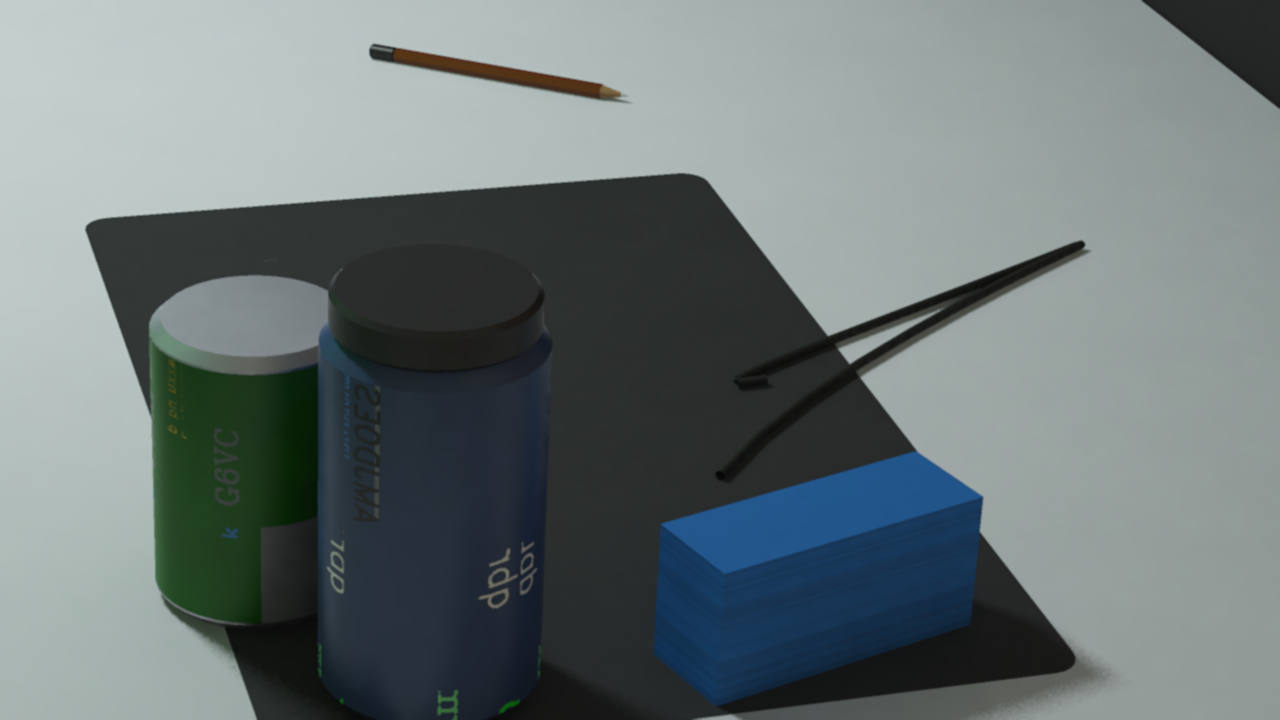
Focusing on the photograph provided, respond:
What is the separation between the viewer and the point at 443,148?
158.1cm

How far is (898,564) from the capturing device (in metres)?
1.17

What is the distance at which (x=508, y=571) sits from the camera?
1.10 m

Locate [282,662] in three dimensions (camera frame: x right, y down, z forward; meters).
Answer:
(-0.127, 0.107, 1.157)

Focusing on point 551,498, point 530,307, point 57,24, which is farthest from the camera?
point 57,24

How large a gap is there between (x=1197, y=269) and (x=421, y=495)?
0.54 m

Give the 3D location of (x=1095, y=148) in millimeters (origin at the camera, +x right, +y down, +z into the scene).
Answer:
(226, -105, 1618)

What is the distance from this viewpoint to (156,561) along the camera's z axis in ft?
3.90

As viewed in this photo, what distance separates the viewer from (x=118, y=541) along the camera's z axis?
1229 mm

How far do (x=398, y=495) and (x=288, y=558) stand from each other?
0.10 metres

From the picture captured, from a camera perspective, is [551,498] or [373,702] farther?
[551,498]

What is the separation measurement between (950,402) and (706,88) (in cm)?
35.5

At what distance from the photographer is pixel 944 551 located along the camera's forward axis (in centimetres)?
117.8

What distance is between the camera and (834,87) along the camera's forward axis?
5.499 ft

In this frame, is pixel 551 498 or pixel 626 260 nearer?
pixel 551 498

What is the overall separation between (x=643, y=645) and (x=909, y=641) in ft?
0.32

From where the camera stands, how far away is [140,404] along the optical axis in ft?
4.36
